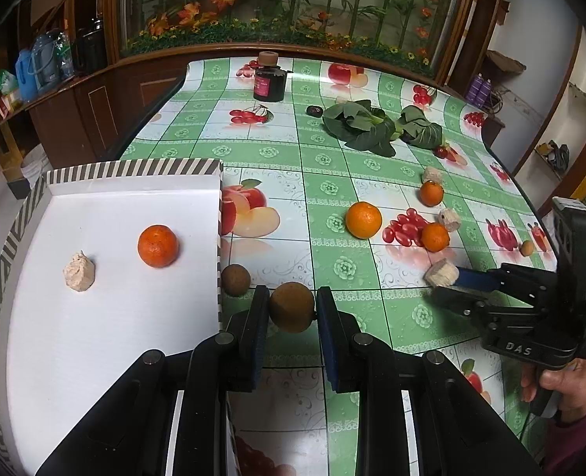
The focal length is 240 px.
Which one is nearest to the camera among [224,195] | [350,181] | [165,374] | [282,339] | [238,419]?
[165,374]

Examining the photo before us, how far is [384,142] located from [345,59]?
0.94 m

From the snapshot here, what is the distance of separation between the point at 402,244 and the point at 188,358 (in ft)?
0.72

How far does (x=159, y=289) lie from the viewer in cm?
16.1

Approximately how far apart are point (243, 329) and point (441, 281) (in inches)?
7.37

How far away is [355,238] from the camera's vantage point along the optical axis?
22.5 centimetres

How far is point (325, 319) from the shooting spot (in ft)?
0.31

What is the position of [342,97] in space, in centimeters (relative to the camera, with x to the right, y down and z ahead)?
(9.9, -28.0, 41.5)

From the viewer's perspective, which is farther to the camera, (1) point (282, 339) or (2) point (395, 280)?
(2) point (395, 280)

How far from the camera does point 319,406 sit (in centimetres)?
13.4

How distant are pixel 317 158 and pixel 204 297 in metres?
0.21

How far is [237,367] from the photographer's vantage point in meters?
0.07

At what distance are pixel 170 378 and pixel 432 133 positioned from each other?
47.0 centimetres

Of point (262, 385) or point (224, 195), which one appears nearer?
point (262, 385)

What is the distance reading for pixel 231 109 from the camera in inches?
13.77

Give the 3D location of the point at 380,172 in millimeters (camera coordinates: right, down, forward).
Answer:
(116, -87, 296)

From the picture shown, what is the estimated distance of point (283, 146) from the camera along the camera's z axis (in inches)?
11.71

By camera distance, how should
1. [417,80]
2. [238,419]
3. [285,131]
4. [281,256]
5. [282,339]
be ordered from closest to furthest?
1. [238,419]
2. [282,339]
3. [281,256]
4. [285,131]
5. [417,80]

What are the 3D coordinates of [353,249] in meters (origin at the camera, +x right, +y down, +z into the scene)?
(0.055, 0.011, 0.216)

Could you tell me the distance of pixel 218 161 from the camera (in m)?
0.21

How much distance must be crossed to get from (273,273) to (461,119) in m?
0.65

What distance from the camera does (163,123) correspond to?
30.8 centimetres
